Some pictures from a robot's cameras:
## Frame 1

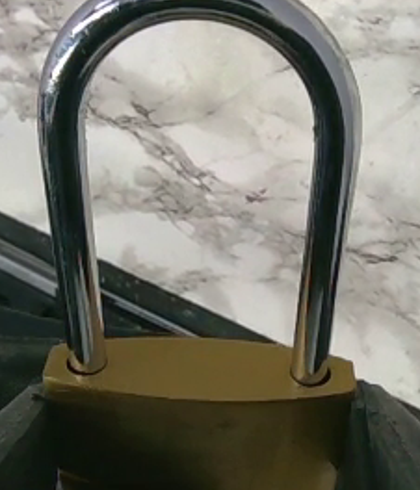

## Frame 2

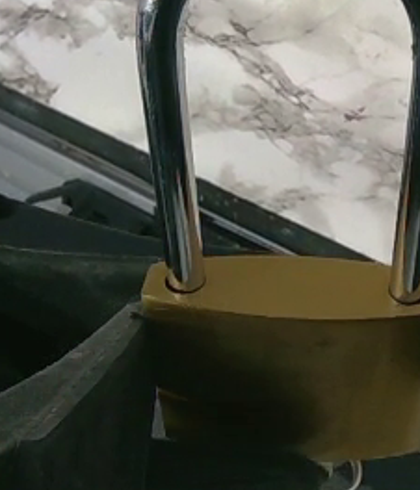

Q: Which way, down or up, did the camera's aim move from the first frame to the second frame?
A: down
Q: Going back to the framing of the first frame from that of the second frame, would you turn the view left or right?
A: right
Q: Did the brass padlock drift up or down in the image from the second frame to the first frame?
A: down
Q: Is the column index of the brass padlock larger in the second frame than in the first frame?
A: yes
